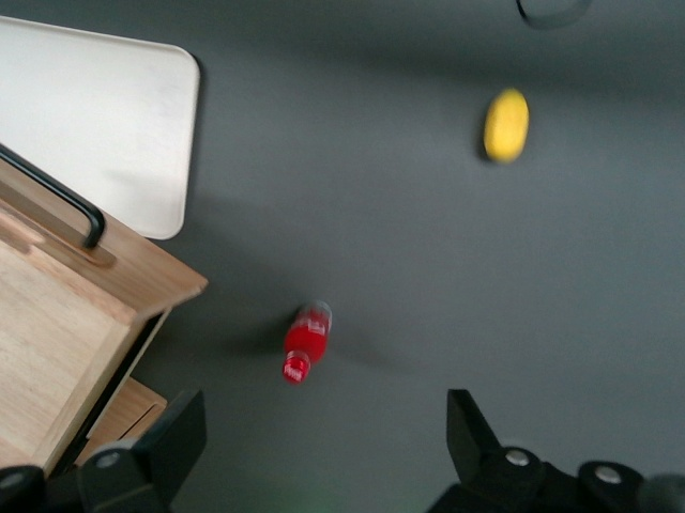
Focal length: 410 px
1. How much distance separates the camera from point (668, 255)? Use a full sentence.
The range from the camera to point (668, 255) is 23.6 in.
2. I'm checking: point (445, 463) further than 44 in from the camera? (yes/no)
No
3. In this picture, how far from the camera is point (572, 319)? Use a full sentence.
Point (572, 319) sits 24.4 in from the camera.
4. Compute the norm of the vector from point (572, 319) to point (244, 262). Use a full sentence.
The distance from point (572, 319) to point (244, 262) is 19.7 in.
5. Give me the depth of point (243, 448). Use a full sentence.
The scene depth at point (243, 448) is 26.3 in.
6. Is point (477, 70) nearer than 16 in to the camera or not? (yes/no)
No
